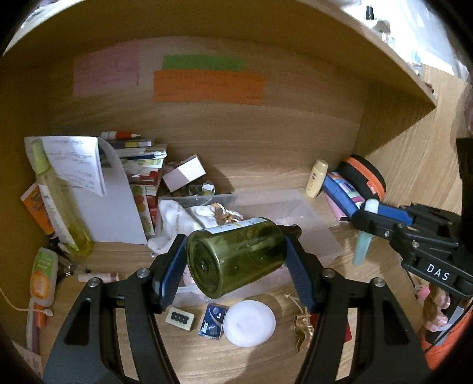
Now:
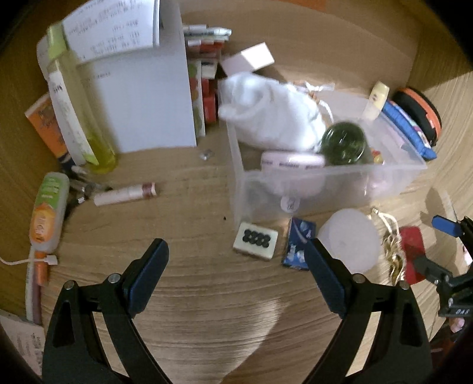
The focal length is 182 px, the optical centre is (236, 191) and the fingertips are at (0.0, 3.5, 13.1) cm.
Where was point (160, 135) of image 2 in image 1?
[120, 234]
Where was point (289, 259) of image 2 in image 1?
[203, 332]
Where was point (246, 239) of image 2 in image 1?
[173, 317]
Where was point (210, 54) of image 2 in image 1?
[149, 180]
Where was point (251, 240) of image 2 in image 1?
[176, 318]
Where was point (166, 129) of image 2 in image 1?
[124, 232]
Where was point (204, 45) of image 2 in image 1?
[142, 176]
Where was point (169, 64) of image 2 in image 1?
[118, 191]
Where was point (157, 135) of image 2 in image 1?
[119, 234]
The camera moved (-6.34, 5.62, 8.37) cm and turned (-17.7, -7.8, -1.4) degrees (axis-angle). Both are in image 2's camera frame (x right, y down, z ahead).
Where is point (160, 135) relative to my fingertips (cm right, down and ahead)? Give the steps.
Match in image 1: (120, 234)
Lens distortion: too large to triangulate
Estimated depth ≈ 21.4 cm
Right of the camera ≈ -9.9 cm
Down from the camera ≈ -7.3 cm
From the fingertips = (right, down, depth) − fingertips = (-9.9, -7.3, 21.4) − (0.0, 3.5, 13.1) = (-9.9, -10.8, 8.3) cm
Would closing now pinch that exact spot? no
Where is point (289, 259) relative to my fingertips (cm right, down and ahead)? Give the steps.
Match in image 1: (203, 332)
Lens distortion: too large to triangulate
Estimated depth ≈ 14.3 cm
Right of the camera ≈ 4.5 cm
Down from the camera ≈ 5.8 cm
From the fingertips = (right, down, depth) − fingertips = (4.5, 5.8, 14.3) − (0.0, 3.5, 13.1) = (4.5, 2.3, 1.2) cm
Would closing now pinch that exact spot? no
